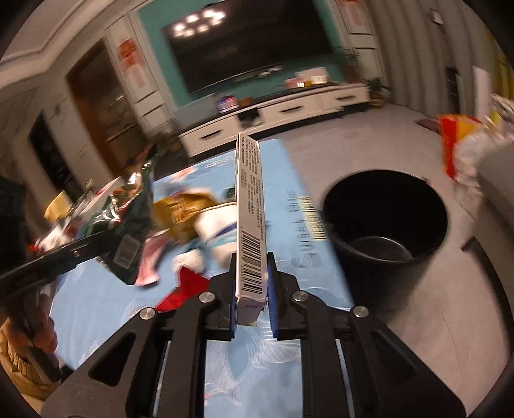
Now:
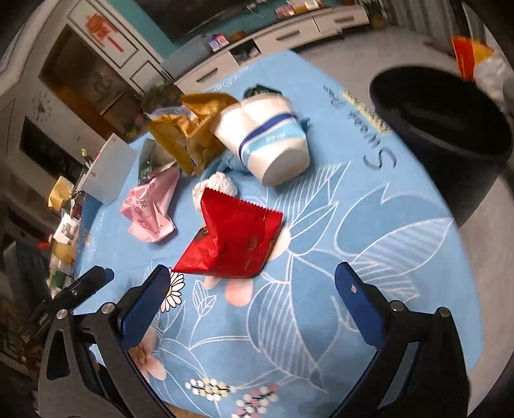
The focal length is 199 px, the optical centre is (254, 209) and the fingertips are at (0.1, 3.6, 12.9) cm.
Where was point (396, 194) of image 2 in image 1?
[309, 288]
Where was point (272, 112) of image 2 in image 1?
[236, 218]
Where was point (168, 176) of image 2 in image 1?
[159, 238]
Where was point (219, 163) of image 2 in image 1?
[196, 242]
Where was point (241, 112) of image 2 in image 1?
[216, 213]
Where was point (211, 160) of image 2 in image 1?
[191, 238]
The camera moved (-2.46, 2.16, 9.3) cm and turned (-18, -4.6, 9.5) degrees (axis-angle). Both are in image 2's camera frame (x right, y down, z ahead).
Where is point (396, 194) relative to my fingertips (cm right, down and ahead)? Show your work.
Same point in image 1: (309, 288)
Lens distortion: too large to triangulate
Depth ≈ 13.1 cm
Right of the camera ≈ 11.6 cm
Down from the camera ≈ -1.2 cm
Offset = (right, down, depth) - fingertips = (11.6, -1.2, 13.1) - (0.1, 3.6, 12.9) = (11.5, -4.8, 0.2) cm
Between the fingers? no
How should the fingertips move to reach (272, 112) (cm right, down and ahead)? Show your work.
Same point in image 1: (236, 218)
Lens distortion: too large to triangulate
Depth ≈ 17.7 cm
Right of the camera ≈ 1.8 cm
Down from the camera ≈ -9.5 cm
Offset = (right, down, depth) - fingertips = (1.8, -9.5, 17.7) - (0.1, 3.6, 12.9) = (1.7, -13.1, 4.8) cm
Between the fingers? no
